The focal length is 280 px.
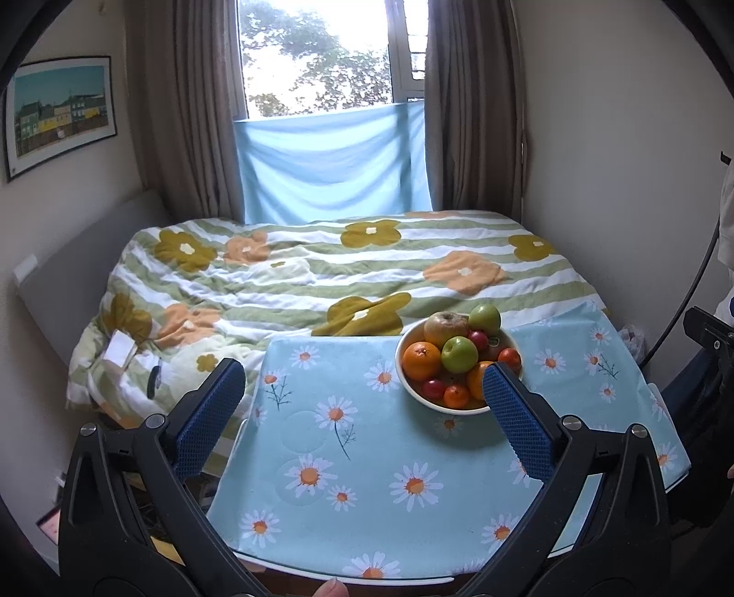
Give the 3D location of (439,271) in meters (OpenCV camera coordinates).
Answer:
(0.260, -0.033, 0.975)

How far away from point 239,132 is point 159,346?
48.83 inches

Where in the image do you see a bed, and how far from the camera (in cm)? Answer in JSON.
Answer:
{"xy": [349, 276], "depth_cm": 101.2}

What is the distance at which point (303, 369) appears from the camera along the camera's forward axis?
45.1cm

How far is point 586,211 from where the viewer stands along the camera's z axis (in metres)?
0.904

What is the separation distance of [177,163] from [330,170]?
0.909 meters

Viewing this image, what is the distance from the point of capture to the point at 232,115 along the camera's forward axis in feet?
4.245

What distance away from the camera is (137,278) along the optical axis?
86.4cm

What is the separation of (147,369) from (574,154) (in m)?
1.823

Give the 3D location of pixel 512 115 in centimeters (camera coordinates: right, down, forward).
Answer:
(79.9, -89.9, 118.9)

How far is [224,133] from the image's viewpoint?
1.256 m

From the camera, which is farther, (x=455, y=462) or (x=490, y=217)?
(x=490, y=217)

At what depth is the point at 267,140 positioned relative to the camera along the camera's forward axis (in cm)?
141.5

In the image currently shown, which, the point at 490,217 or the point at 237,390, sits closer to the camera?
the point at 237,390

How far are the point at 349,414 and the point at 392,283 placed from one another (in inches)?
24.29

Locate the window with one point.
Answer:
(321, 55)

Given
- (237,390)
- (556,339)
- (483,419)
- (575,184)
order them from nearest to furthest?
(237,390)
(483,419)
(556,339)
(575,184)

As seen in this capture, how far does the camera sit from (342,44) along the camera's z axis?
1.178m

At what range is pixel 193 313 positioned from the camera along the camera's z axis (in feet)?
2.918
